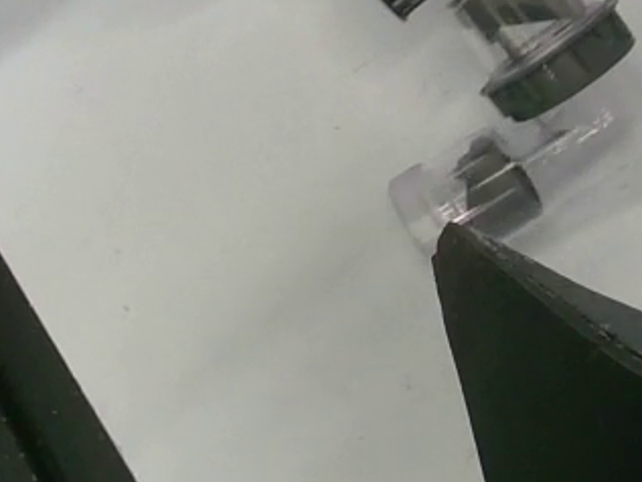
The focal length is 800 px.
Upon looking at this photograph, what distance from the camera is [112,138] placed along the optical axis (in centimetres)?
47.2

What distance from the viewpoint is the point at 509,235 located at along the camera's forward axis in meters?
0.421

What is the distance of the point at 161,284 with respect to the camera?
43.4 cm

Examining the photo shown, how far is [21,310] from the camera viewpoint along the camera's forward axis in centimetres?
44.1

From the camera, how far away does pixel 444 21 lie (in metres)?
0.471

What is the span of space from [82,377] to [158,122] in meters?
0.155

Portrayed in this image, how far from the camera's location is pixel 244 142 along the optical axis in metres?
0.459

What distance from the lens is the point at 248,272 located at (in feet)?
1.417

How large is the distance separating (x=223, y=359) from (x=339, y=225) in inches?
3.64

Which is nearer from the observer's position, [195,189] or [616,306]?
[616,306]

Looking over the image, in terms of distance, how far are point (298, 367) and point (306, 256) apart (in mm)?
58

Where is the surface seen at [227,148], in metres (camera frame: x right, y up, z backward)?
(-0.054, 0.054, -0.459)

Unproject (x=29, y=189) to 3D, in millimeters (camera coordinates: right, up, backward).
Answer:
(-176, 31, -467)

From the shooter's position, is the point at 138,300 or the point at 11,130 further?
the point at 11,130

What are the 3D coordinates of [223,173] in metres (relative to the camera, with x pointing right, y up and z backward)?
(-0.056, 0.039, -0.454)

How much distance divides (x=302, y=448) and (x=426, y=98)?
199 mm

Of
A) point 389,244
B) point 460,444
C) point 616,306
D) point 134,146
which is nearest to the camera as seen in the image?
point 616,306

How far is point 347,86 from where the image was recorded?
1.522 ft

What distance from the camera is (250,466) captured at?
399mm

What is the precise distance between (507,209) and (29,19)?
1.112 feet

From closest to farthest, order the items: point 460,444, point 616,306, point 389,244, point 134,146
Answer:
point 616,306 → point 460,444 → point 389,244 → point 134,146

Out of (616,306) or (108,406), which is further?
(108,406)

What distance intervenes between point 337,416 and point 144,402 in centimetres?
9.8
